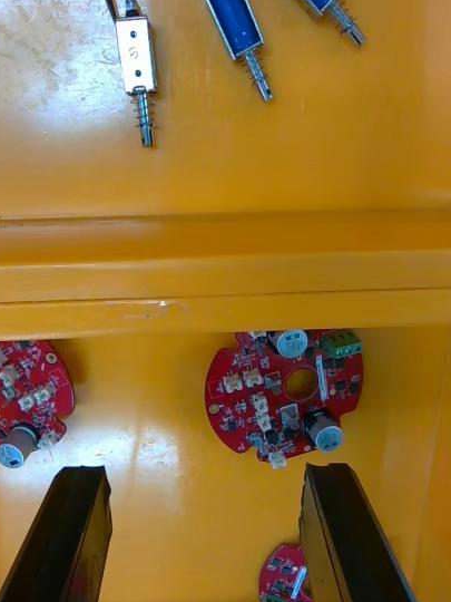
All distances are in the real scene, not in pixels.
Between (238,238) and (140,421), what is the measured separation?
132mm

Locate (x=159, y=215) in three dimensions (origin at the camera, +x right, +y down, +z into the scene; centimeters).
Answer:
(-3.3, -4.3, 21.5)

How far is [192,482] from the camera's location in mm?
273

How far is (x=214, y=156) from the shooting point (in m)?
0.208

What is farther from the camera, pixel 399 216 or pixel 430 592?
pixel 430 592

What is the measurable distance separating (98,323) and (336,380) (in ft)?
0.473

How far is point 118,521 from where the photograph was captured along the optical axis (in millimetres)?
281

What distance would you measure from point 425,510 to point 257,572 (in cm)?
11.8

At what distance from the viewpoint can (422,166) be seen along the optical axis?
217mm

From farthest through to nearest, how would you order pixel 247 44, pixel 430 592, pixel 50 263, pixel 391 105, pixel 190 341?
pixel 430 592, pixel 190 341, pixel 391 105, pixel 247 44, pixel 50 263

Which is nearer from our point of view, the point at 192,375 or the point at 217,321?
the point at 217,321

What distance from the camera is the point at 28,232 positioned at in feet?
0.650

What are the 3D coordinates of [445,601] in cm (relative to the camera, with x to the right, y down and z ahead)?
(13.4, 18.2, 28.2)

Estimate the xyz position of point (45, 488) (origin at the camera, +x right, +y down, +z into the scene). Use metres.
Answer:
(-0.110, 0.114, 0.269)

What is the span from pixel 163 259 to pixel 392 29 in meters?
0.151

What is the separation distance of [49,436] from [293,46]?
0.234 meters

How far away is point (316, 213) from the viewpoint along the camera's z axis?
221 mm

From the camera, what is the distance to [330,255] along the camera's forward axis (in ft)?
0.532

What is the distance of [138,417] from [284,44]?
0.684ft

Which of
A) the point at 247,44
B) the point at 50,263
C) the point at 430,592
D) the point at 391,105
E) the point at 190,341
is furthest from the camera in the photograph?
the point at 430,592

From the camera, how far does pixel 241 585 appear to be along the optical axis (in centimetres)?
30.8

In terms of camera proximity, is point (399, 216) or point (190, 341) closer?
point (399, 216)

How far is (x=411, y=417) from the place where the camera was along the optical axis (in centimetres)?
27.0
